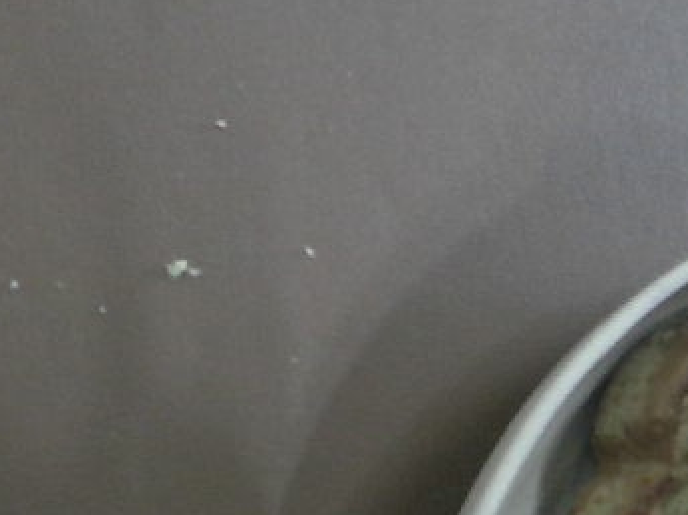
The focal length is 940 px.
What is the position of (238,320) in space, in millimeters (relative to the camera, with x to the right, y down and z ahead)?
(-17, 10, 152)

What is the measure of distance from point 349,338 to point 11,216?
2.29 inches

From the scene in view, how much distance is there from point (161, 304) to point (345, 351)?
33 mm

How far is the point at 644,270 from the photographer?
186 mm

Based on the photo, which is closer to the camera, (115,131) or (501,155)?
(115,131)

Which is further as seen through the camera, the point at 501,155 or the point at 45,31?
the point at 501,155

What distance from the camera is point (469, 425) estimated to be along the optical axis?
0.556 ft

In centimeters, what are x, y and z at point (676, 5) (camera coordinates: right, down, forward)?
(6.6, -5.0, 18.9)

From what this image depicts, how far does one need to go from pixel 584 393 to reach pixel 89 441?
8.3 cm

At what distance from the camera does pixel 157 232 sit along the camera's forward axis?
146mm

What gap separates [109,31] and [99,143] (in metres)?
0.017

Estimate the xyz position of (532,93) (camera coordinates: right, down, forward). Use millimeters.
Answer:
(35, -30, 175)

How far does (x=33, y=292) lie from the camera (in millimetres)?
139

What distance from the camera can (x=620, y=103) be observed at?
183 mm

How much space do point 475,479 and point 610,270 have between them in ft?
0.159

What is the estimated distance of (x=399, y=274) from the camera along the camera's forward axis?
163 mm

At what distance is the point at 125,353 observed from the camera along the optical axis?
0.474ft

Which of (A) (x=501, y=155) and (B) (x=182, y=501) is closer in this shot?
(B) (x=182, y=501)

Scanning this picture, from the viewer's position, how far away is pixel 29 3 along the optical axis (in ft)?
0.455

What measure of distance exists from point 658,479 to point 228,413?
70 mm

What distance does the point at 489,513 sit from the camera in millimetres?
155
